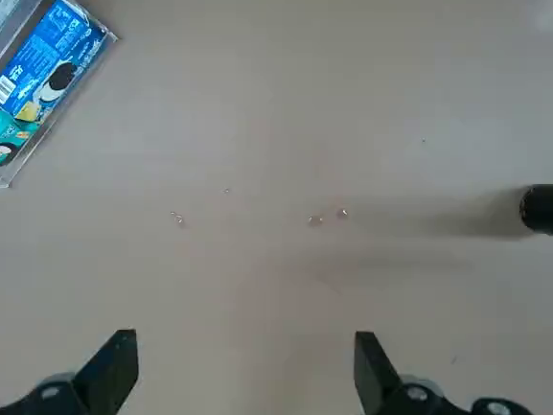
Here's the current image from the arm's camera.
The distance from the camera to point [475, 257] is 66 centimetres.
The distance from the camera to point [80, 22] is 53 centimetres.
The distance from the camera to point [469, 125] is 63 centimetres.
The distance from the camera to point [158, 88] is 60 centimetres.
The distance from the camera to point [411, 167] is 64 centimetres.
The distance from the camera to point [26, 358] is 64 centimetres.
